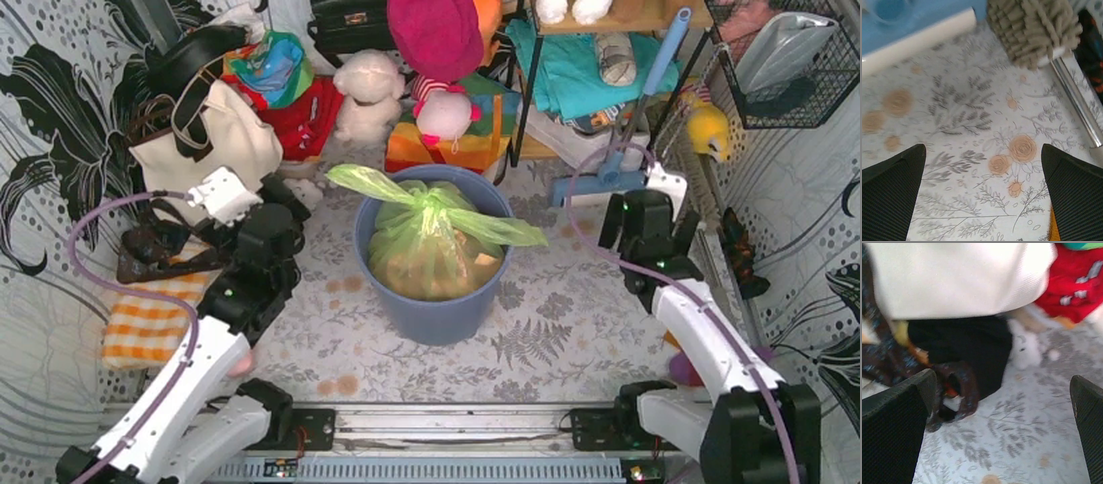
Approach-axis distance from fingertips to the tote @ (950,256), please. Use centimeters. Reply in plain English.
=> The tote @ (950,256) is 19.5 cm ahead.
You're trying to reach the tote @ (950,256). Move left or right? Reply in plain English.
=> The tote @ (950,256)? left.
